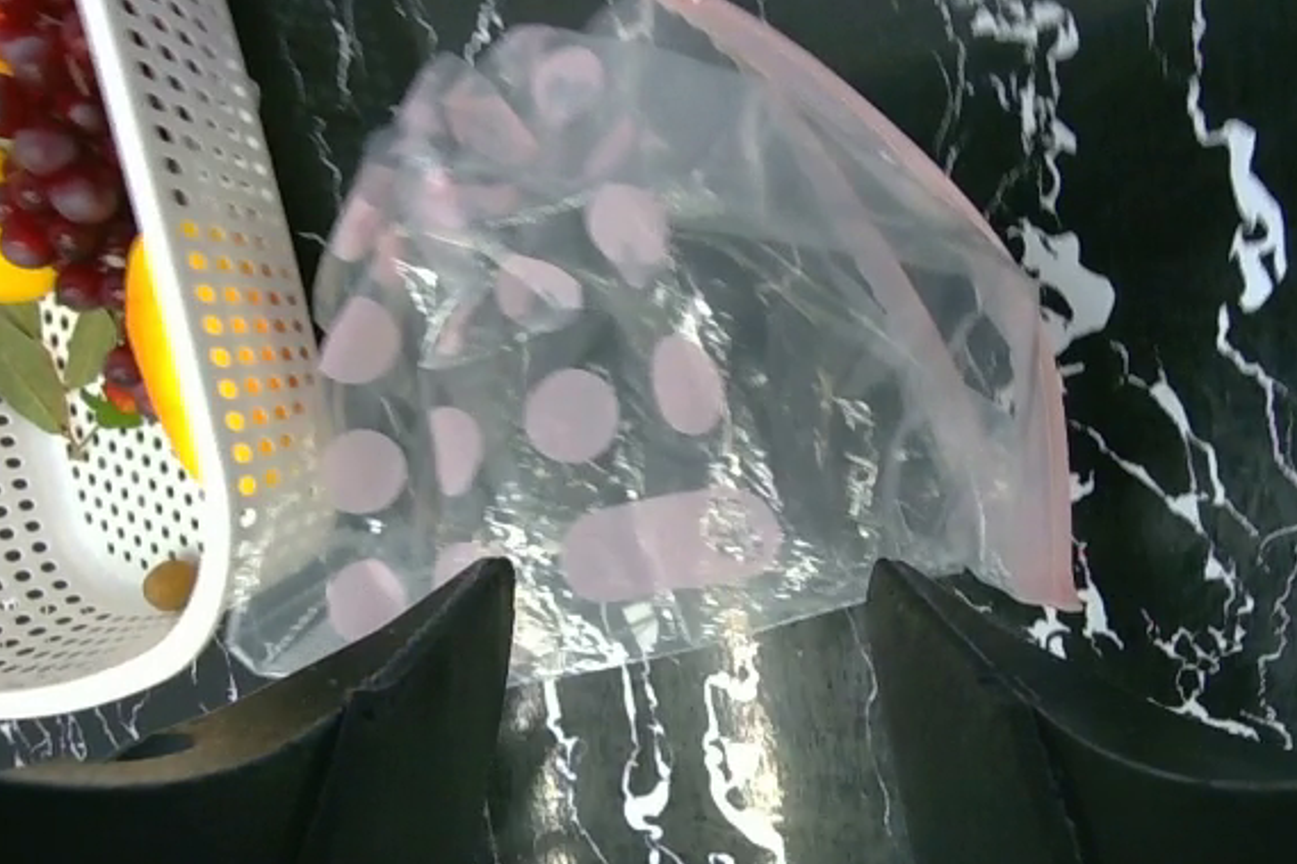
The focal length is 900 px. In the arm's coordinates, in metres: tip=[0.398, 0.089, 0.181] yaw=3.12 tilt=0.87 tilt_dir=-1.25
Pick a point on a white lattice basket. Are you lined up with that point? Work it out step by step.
White lattice basket: at (64, 536)
Going straight down, the gripper lands at: (819, 516)
Offset right in the image ≈ -0.407 m
Offset up in the image ≈ -0.033 m
Image right, in the arm's axes = (cos(yaw), sin(yaw)) = (cos(3.12), sin(3.12)) = (-1.000, 0.022)
Image up, in the arm's axes = (-sin(yaw), cos(yaw)) = (-0.022, -1.000)
Move = offset right × image right + offset up × image up = -0.407 × (-1.000, 0.022) + (-0.033) × (-0.022, -1.000) = (0.408, 0.024) m
Goal = tip + move = (0.398, 0.089) + (0.408, 0.024) = (0.806, 0.113) m
Length of the move = √(0.408² + 0.024²) = 0.409 m
Lined up (within 0.02 m)? 0.409 ≥ 0.02, so no
